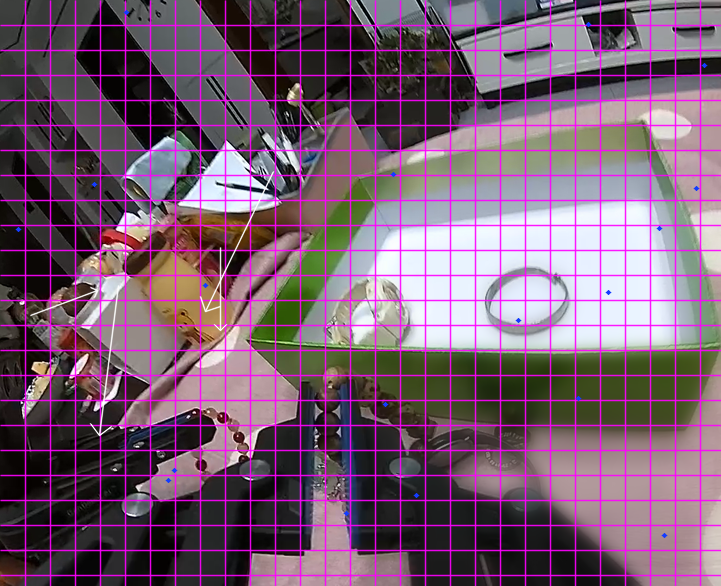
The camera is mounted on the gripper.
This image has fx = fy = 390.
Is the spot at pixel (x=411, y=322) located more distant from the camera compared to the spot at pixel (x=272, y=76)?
Nope
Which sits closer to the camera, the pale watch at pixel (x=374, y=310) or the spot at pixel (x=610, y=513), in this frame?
The spot at pixel (x=610, y=513)
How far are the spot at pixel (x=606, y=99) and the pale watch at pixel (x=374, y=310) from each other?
161.9 centimeters
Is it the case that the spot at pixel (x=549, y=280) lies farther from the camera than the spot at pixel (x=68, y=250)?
Nope
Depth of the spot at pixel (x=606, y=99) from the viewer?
123.1 centimeters
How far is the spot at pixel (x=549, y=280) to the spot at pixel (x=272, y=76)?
277.7 centimeters
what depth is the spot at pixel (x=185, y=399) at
37.8 centimeters
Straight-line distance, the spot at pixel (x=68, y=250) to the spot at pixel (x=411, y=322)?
532.8 centimeters
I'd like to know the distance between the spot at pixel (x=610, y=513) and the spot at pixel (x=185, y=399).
39.3 centimeters
